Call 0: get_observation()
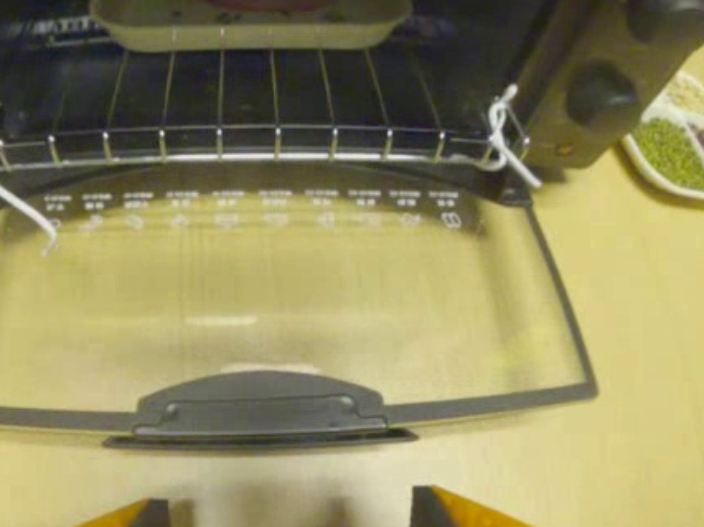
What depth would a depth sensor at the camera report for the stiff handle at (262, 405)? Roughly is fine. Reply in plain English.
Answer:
I'd estimate 19 cm.
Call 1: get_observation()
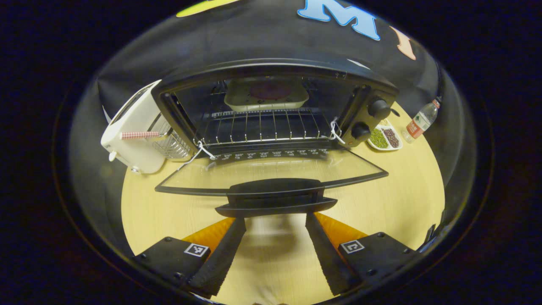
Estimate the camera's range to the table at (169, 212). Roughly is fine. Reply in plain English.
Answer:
Looks like 19 cm.
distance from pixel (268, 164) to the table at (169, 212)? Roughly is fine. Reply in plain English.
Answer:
Roughly 24 cm in a straight line.
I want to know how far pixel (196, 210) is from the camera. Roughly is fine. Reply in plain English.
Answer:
That's 20 cm.
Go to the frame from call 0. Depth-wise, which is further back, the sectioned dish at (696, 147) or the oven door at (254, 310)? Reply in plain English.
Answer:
The sectioned dish is further away.
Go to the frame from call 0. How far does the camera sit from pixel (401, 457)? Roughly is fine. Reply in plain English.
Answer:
About 21 cm from the camera.
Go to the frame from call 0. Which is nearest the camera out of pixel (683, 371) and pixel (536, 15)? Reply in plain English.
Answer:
Pretty sure it's pixel (536, 15).
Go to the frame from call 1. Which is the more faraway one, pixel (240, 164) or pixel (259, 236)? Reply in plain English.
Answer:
I think pixel (240, 164).
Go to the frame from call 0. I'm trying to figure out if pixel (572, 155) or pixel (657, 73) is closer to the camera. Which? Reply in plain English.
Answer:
Pixel (657, 73) is in front.
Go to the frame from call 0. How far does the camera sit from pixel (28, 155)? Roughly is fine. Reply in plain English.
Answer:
I'd estimate 21 cm.
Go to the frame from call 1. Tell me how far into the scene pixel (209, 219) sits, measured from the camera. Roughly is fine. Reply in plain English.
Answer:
Roughly 19 cm.
